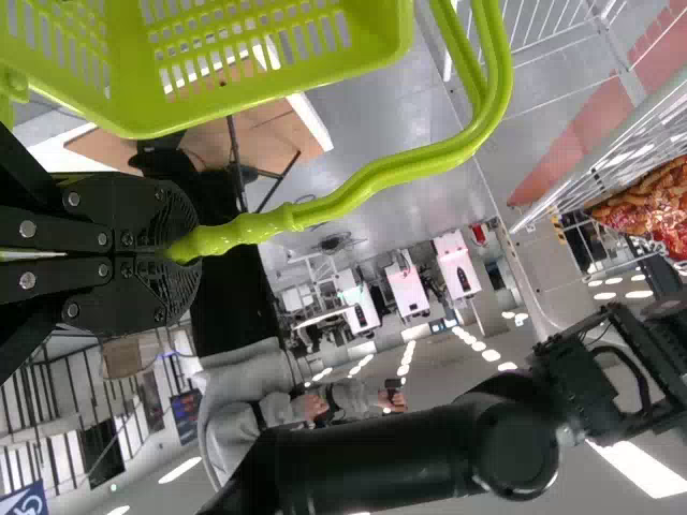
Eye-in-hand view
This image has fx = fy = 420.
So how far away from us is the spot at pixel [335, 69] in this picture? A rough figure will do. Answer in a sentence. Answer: That's 34 centimetres.
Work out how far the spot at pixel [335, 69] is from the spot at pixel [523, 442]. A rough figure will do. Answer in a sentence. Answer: My estimate is 34 centimetres.
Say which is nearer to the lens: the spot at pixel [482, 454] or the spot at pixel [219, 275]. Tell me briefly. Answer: The spot at pixel [482, 454].
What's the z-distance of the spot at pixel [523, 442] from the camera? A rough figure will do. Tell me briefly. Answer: Looks like 34 centimetres.
